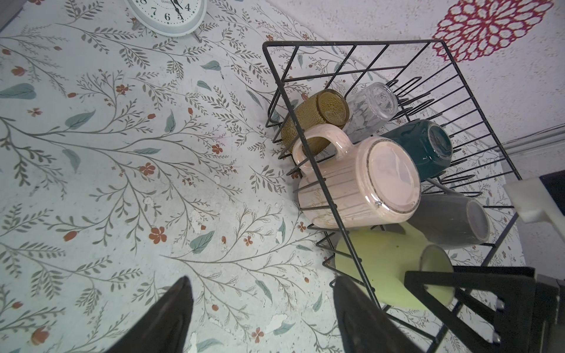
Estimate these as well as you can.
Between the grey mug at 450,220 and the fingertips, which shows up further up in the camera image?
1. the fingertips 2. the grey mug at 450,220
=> 2
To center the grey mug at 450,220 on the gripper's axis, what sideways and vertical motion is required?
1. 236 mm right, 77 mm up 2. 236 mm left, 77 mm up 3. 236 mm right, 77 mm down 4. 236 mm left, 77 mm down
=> 3
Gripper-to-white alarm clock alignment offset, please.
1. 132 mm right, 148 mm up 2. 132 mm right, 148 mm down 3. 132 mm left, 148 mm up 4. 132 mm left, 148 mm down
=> 3
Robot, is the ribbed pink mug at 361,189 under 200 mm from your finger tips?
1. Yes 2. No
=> 1
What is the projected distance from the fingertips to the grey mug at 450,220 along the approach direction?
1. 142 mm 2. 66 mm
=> 1
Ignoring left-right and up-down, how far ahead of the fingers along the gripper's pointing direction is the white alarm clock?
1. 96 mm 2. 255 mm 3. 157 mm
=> 2
